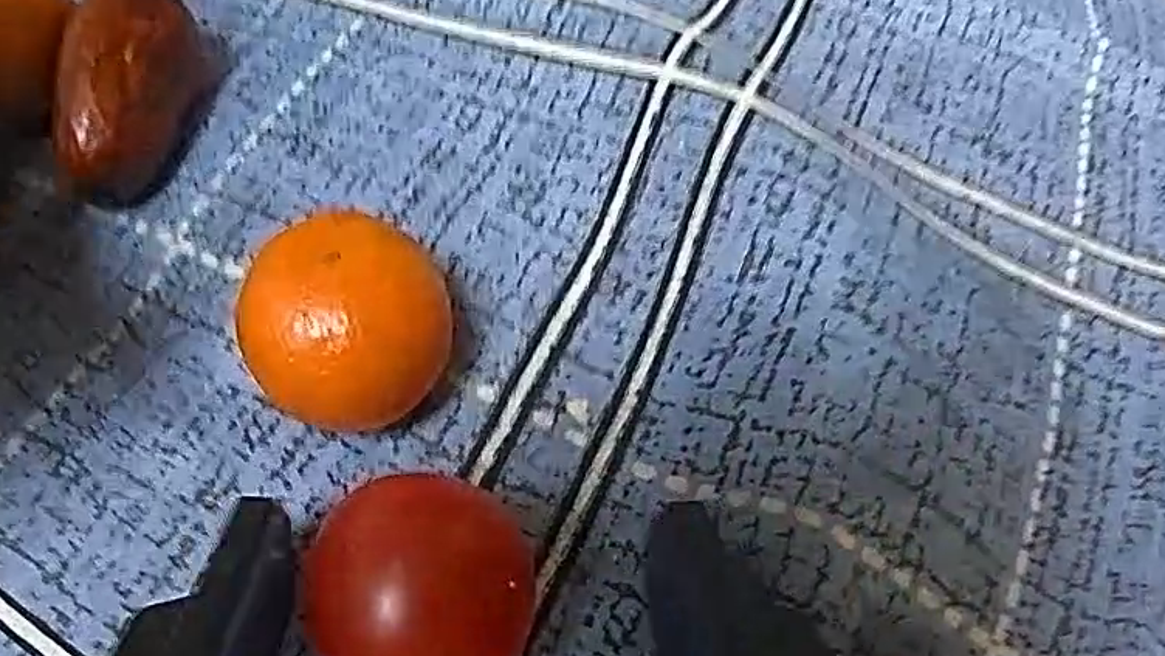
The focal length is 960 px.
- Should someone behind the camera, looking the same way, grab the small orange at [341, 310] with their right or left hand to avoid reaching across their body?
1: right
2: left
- 2: left
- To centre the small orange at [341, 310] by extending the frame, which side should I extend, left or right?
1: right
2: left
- 2: left
